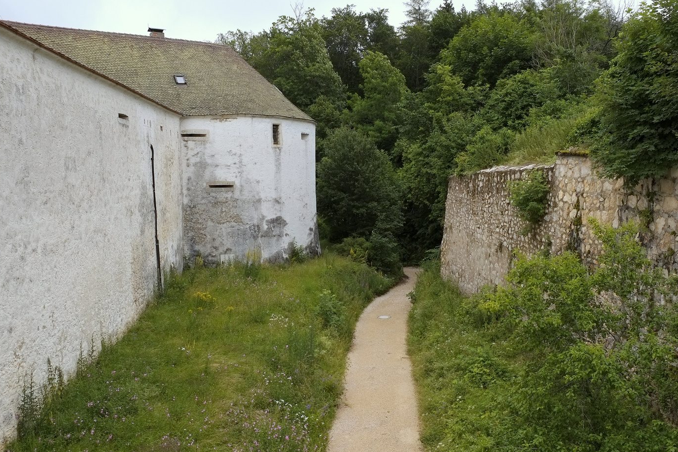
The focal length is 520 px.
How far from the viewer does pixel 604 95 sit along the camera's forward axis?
215 inches

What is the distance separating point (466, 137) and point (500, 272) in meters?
6.44

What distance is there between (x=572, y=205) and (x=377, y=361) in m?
5.15

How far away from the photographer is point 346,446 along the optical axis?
7213 millimetres

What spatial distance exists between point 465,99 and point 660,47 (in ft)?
49.8

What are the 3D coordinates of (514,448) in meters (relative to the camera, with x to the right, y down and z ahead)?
(1.32, 1.68, 3.85)

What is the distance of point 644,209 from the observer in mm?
5524

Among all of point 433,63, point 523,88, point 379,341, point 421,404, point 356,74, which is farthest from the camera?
point 356,74

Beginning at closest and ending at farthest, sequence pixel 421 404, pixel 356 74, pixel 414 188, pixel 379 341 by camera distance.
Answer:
pixel 421 404
pixel 379 341
pixel 414 188
pixel 356 74

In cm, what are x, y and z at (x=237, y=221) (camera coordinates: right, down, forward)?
(-332, -15, 1708)

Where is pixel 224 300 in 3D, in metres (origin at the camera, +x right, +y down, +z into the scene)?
(-2.77, 1.80, 12.64)

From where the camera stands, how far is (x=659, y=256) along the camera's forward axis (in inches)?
207

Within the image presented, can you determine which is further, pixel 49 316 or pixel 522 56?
pixel 522 56

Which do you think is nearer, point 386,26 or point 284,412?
point 284,412

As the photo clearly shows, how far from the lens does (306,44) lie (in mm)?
31145

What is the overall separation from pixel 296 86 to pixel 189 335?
2325 centimetres

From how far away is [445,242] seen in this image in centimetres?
1657

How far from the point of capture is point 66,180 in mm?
7876

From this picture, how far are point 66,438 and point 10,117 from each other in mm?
3953

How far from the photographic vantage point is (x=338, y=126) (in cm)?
2987

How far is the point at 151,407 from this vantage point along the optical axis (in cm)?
739

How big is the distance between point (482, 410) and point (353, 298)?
30.1 ft

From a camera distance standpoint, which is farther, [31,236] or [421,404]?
[421,404]
